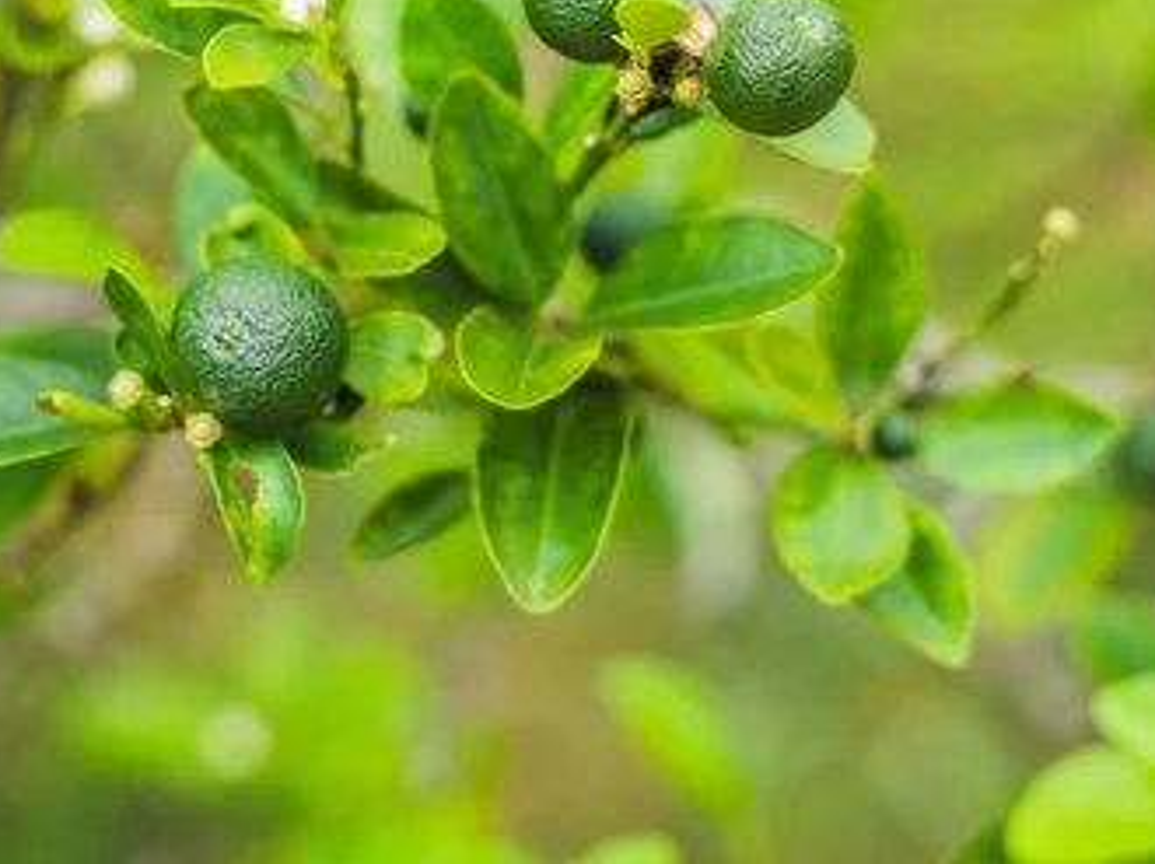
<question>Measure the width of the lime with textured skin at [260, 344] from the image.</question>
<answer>It's about 1.0 inches across.</answer>
